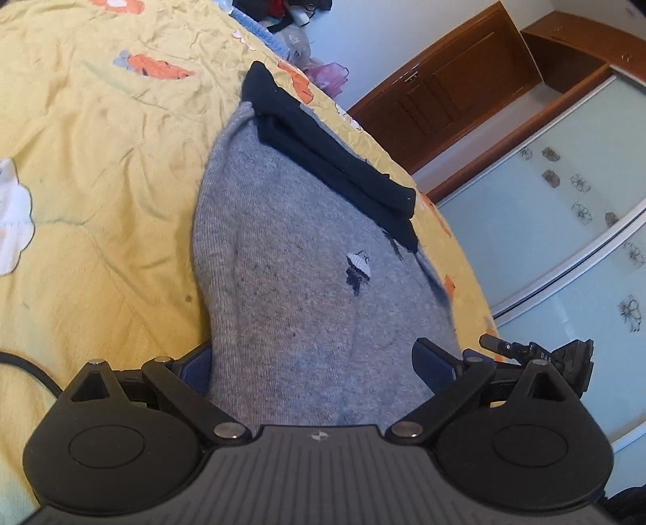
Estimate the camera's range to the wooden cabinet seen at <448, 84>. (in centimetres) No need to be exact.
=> Roughly 201 cm
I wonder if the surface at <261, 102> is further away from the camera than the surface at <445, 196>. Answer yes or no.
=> No
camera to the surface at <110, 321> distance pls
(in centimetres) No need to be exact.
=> Roughly 11 cm
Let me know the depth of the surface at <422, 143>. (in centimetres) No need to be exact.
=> Roughly 246 cm
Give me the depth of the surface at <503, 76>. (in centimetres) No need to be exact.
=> Roughly 191 cm
